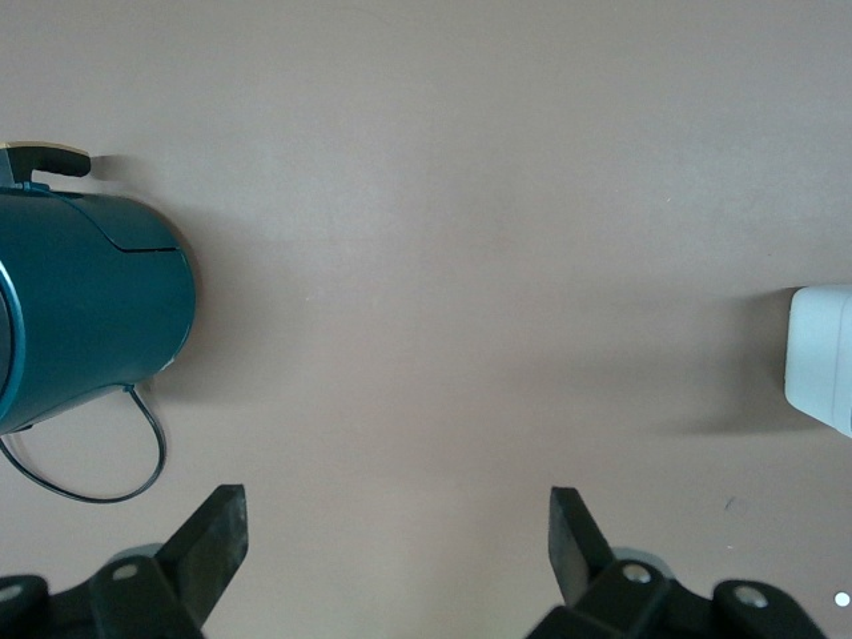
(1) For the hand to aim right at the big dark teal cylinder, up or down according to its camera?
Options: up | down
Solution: up
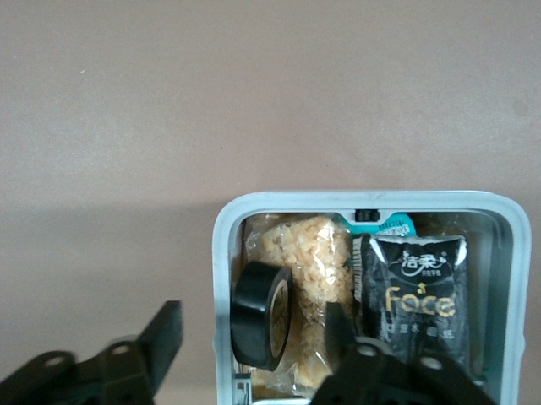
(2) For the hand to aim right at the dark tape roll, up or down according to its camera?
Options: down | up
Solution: up
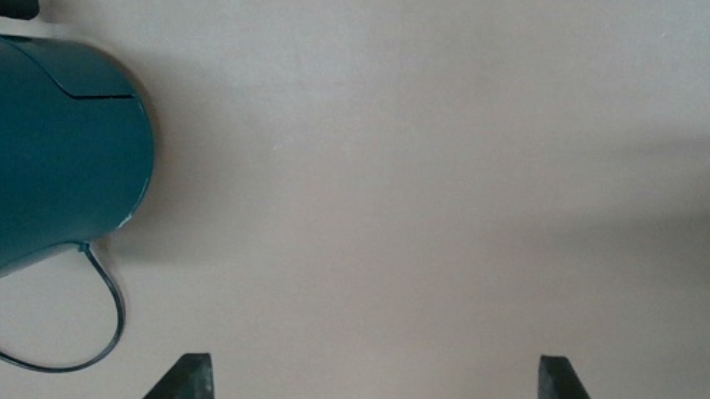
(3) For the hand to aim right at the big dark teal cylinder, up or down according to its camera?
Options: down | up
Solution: up
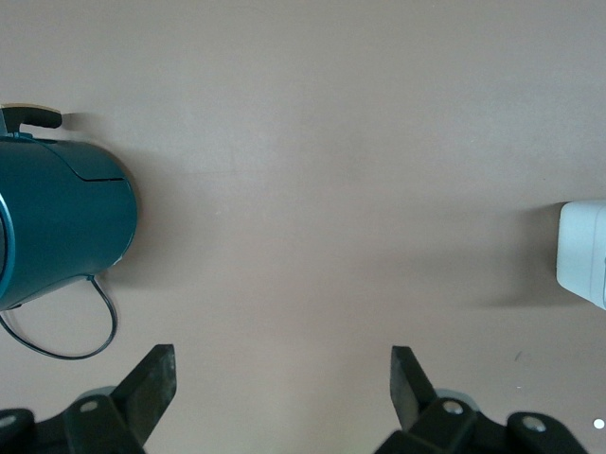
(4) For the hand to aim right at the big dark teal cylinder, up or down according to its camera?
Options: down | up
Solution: up
